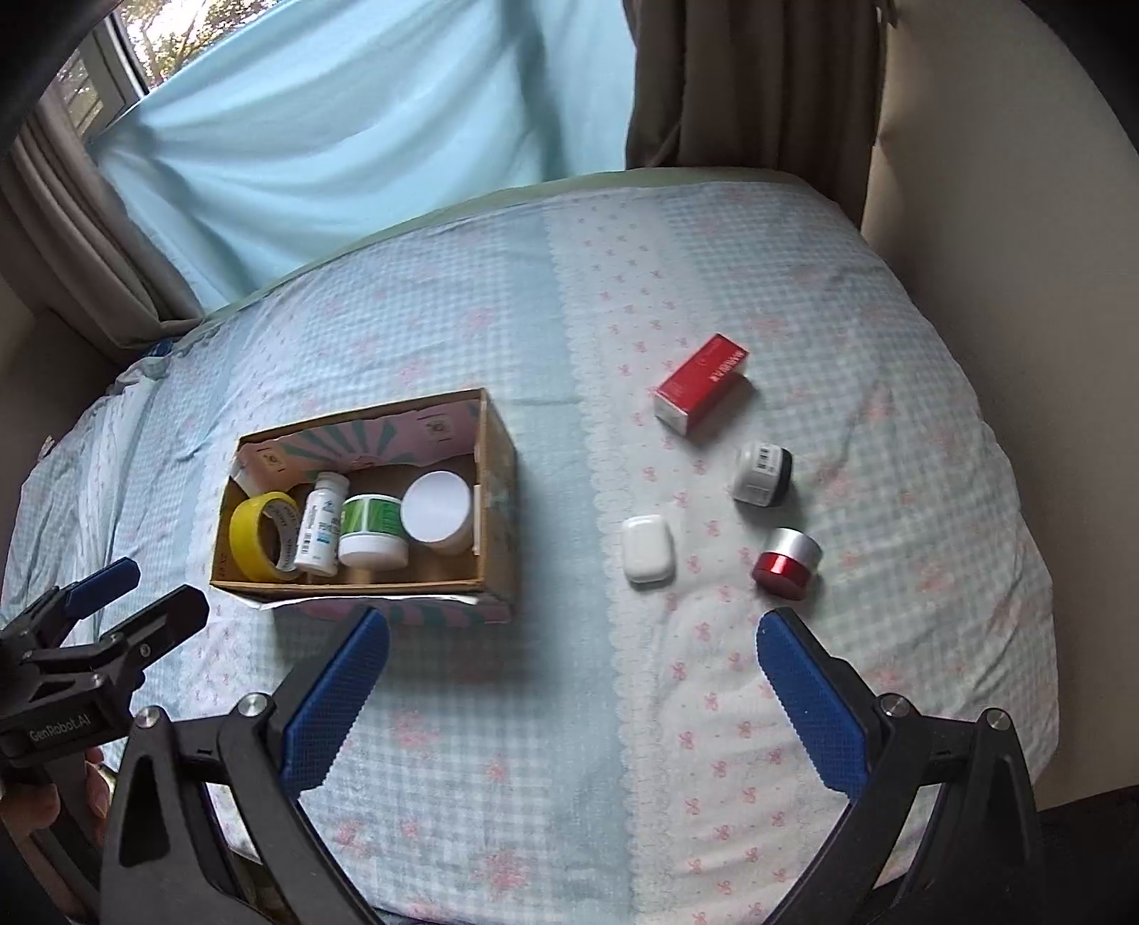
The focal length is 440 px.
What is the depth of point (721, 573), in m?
0.362
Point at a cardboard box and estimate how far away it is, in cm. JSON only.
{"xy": [385, 445], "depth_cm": 41.4}
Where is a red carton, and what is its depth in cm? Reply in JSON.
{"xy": [690, 393], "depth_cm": 39.4}
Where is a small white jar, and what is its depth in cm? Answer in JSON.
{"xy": [326, 499], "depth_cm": 40.7}
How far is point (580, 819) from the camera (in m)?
0.286
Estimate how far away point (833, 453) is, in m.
0.380
